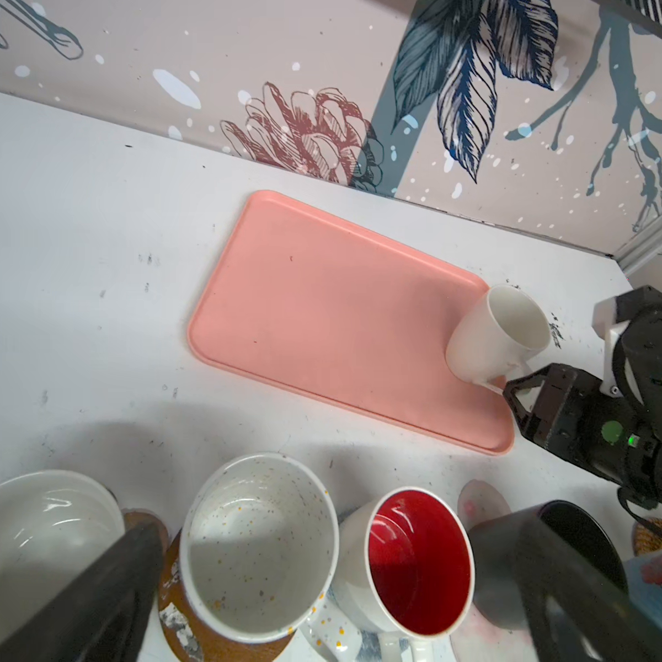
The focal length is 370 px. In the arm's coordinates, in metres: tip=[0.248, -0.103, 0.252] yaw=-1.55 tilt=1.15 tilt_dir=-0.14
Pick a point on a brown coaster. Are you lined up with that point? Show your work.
Brown coaster: at (192, 638)
Spot straight below the gripper: (225, 597)
Offset right in the image ≈ -0.017 m
Offset up in the image ≈ -0.021 m
Image right, in the arm's axes = (cos(yaw), sin(yaw)) = (cos(-1.55), sin(-1.55)) = (0.021, -1.000)
Image up, in the arm's axes = (-sin(yaw), cos(yaw)) = (1.000, 0.021)
Move = offset right * image right + offset up * image up = -0.017 * (0.021, -1.000) + (-0.021) * (1.000, 0.021) = (-0.021, 0.017) m
Goal = tip + move = (0.248, -0.103) + (-0.021, 0.017) = (0.227, -0.086) m
Length of the move = sqrt((-0.021)^2 + 0.017^2) = 0.027 m
Lined up (within 0.02 m)? 0.027 >= 0.02, so no
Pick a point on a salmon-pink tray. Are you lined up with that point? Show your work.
Salmon-pink tray: at (328, 313)
Spot straight below the gripper: (225, 597)
Offset right in the image ≈ 0.078 m
Offset up in the image ≈ 0.265 m
Image right, in the arm's axes = (cos(yaw), sin(yaw)) = (cos(-1.55), sin(-1.55)) = (0.021, -1.000)
Image up, in the arm's axes = (-sin(yaw), cos(yaw)) = (1.000, 0.021)
Move = offset right * image right + offset up * image up = 0.078 * (0.021, -1.000) + 0.265 * (1.000, 0.021) = (0.267, -0.072) m
Goal = tip + move = (0.248, -0.103) + (0.267, -0.072) = (0.515, -0.175) m
Length of the move = sqrt(0.267^2 + (-0.072)^2) = 0.277 m
Lined up (within 0.02 m)? 0.277 >= 0.02, so no
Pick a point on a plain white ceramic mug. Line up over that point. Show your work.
Plain white ceramic mug: at (501, 334)
Spot straight below the gripper: (225, 597)
Offset right in the image ≈ 0.234 m
Offset up in the image ≈ 0.208 m
Image right, in the arm's axes = (cos(yaw), sin(yaw)) = (cos(-1.55), sin(-1.55)) = (0.021, -1.000)
Image up, in the arm's axes = (-sin(yaw), cos(yaw)) = (1.000, 0.021)
Move = offset right * image right + offset up * image up = 0.234 * (0.021, -1.000) + 0.208 * (1.000, 0.021) = (0.213, -0.230) m
Goal = tip + move = (0.248, -0.103) + (0.213, -0.230) = (0.461, -0.333) m
Length of the move = sqrt(0.213^2 + (-0.230)^2) = 0.313 m
Lined up before moving (within 0.02 m)? 0.313 >= 0.02, so no
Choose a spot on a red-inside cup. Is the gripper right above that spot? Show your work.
Red-inside cup: at (420, 559)
Spot straight below the gripper: (225, 597)
Offset right in the image ≈ 0.157 m
Offset up in the image ≈ 0.026 m
Image right, in the arm's axes = (cos(yaw), sin(yaw)) = (cos(-1.55), sin(-1.55)) = (0.021, -1.000)
Image up, in the arm's axes = (-sin(yaw), cos(yaw)) = (1.000, 0.021)
Move = offset right * image right + offset up * image up = 0.157 * (0.021, -1.000) + 0.026 * (1.000, 0.021) = (0.029, -0.156) m
Goal = tip + move = (0.248, -0.103) + (0.029, -0.156) = (0.277, -0.259) m
Length of the move = sqrt(0.029^2 + (-0.156)^2) = 0.159 m
Lined up (within 0.02 m)? 0.159 >= 0.02, so no
